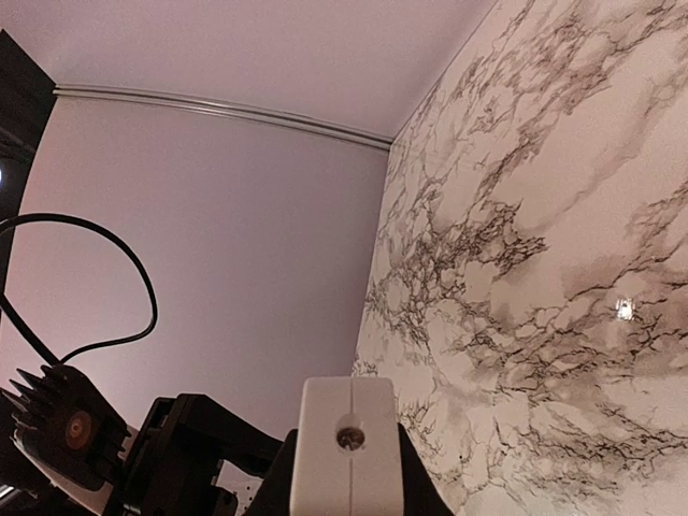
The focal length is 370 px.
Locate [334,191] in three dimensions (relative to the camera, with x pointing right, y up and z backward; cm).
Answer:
(-0.2, 14.8, -85.6)

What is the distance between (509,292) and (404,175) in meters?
0.424

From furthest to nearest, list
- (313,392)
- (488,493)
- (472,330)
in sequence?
(472,330), (488,493), (313,392)

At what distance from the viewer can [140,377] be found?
29.26 inches

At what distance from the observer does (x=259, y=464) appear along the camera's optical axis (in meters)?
0.168

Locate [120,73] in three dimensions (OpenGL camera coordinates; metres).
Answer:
(-0.533, 0.451, -0.738)

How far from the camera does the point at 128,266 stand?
0.775m

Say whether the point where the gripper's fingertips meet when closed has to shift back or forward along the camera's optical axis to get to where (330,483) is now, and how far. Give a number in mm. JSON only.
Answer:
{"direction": "back", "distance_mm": 40}

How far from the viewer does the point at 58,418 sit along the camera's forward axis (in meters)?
0.093

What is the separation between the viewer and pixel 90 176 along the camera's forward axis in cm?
79.0

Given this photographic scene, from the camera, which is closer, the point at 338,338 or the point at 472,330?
the point at 472,330

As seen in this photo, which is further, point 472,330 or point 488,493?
point 472,330

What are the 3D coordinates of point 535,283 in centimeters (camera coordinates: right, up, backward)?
(14.3, -2.0, -23.8)

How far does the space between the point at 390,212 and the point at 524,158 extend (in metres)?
0.427

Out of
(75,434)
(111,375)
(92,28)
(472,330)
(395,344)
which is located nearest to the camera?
(75,434)

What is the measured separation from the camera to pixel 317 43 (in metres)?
0.572

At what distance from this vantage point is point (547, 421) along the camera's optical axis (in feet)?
0.616

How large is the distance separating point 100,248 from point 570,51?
94.1cm

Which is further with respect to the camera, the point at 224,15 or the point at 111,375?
the point at 111,375

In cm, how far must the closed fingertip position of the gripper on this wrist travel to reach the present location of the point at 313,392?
3.3

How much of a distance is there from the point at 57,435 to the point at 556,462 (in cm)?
24.6

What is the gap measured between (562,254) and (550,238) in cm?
1.9

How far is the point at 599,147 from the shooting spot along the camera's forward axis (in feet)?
0.616

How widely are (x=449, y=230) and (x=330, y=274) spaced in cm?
44.0

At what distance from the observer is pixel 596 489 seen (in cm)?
13.2

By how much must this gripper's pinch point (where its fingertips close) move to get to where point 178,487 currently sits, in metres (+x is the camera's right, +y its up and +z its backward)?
(-0.078, -0.060, -0.050)

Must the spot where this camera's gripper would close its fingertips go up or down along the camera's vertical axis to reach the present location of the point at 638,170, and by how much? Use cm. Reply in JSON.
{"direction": "up", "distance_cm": 9.8}
